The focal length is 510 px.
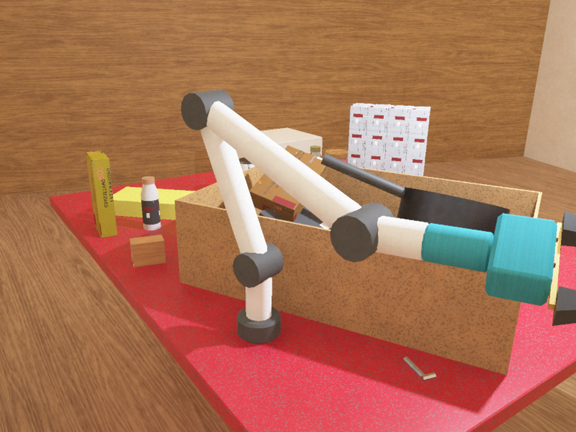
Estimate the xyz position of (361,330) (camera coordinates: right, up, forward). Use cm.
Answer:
(12.0, -18.7, 83.8)

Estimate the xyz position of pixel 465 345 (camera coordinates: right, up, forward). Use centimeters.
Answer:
(26.4, -19.3, 75.9)

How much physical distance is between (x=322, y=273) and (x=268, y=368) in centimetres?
17.9

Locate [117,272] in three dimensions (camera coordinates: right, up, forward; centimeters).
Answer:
(-34.9, -11.5, 104.0)

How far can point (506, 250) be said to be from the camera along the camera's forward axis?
1.653 feet

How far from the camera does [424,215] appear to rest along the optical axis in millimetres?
914

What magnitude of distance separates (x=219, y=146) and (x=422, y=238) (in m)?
0.351

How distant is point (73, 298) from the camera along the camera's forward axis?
2.207m

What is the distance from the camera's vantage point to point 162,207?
1.320m

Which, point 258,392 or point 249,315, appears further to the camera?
point 249,315

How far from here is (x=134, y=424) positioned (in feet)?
4.954

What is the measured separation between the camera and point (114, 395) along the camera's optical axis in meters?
1.627

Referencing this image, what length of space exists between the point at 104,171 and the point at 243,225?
1.775 ft

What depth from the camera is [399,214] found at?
3.206 feet

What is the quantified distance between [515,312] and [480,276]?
69 millimetres

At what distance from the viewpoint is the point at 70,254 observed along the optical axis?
263.3 centimetres

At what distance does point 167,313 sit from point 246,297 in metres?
0.173

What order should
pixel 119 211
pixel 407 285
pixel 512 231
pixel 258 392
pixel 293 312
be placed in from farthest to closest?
pixel 119 211 → pixel 293 312 → pixel 407 285 → pixel 258 392 → pixel 512 231

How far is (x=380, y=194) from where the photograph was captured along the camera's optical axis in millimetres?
1175

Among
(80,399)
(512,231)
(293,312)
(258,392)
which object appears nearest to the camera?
(512,231)

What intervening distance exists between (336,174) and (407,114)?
0.232 meters

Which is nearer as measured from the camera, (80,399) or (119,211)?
(119,211)

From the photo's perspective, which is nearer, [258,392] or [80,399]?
[258,392]
